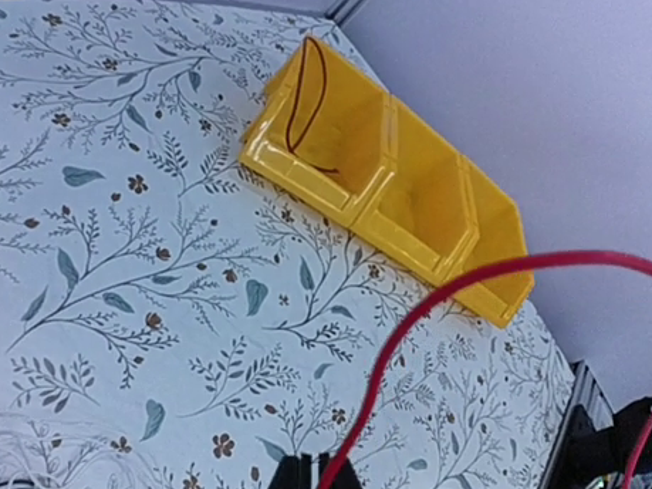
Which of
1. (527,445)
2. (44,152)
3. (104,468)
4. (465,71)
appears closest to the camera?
(104,468)

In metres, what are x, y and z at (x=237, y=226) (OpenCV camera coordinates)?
(-0.072, -0.014, 0.393)

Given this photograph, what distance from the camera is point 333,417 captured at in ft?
1.18

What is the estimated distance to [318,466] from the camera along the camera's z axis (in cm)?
32.6

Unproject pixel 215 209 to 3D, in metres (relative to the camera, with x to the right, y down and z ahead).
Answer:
(-0.090, -0.028, 0.387)

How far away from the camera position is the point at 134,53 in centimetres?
41.3

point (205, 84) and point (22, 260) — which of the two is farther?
point (205, 84)

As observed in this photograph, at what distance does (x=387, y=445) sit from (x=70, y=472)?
0.25 meters

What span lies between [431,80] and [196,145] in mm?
476

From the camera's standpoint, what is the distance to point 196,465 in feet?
0.89

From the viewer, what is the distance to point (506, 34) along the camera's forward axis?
25.75 inches

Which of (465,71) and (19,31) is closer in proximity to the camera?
(19,31)

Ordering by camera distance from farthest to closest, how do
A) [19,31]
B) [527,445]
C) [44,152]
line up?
[527,445] > [19,31] > [44,152]

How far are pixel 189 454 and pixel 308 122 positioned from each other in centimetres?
36.3

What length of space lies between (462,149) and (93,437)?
2.199 feet

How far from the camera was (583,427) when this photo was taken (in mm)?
594

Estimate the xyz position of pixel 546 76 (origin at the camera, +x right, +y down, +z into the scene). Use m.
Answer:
(0.329, -0.247, 0.640)

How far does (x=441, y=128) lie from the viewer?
0.76m

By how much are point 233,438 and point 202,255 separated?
0.14 metres

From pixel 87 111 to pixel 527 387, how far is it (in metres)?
0.58

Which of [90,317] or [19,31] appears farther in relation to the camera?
[19,31]

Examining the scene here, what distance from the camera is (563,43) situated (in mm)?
610

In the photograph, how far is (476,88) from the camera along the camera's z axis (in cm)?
70.6
